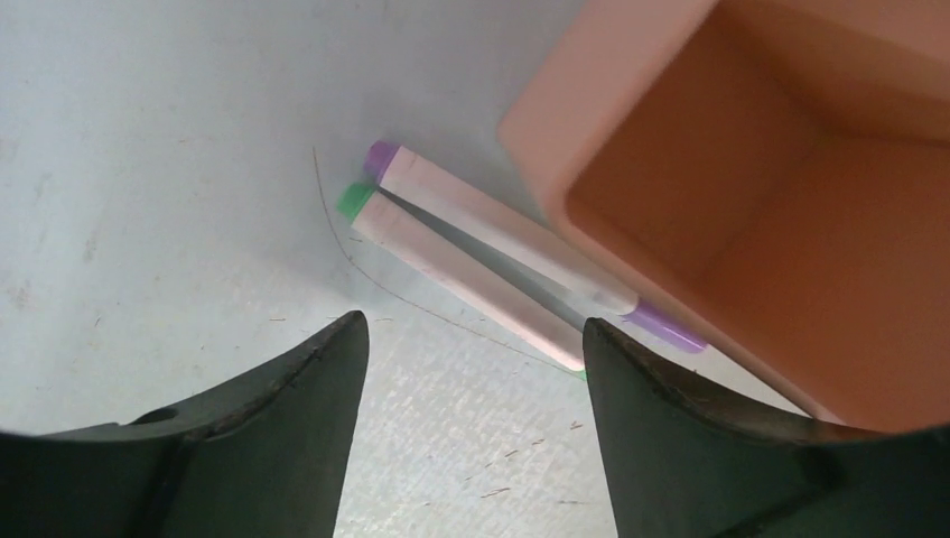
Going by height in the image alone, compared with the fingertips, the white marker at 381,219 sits higher.
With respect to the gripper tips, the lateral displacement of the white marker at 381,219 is 1 inch left.
